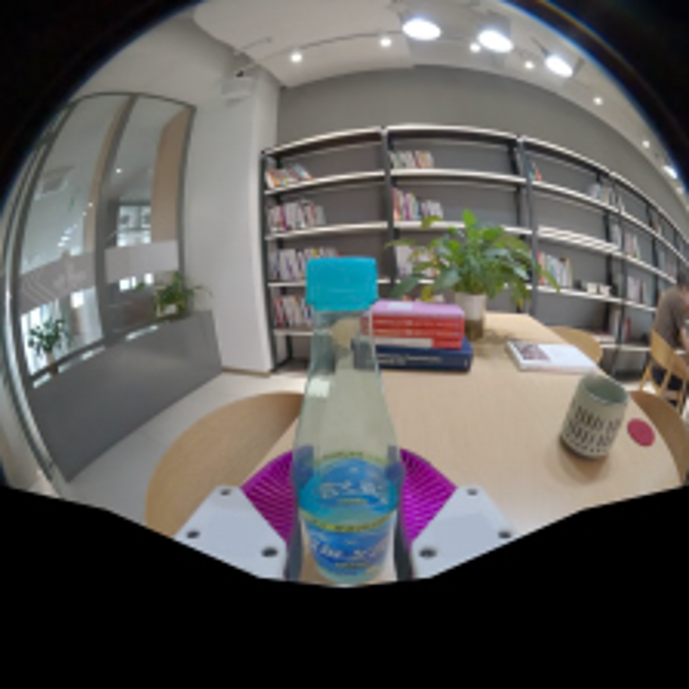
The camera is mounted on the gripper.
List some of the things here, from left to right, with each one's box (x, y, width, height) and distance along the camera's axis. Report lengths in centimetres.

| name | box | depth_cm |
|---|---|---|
| wooden chair | [145, 394, 156, 141] | 42.7 |
| green potted plant | [154, 271, 49, 49] | 212.3 |
| book | [369, 298, 95, 25] | 56.7 |
| book | [375, 338, 99, 34] | 55.2 |
| green potted plant | [388, 209, 172, 129] | 57.4 |
| book | [508, 341, 89, 31] | 51.8 |

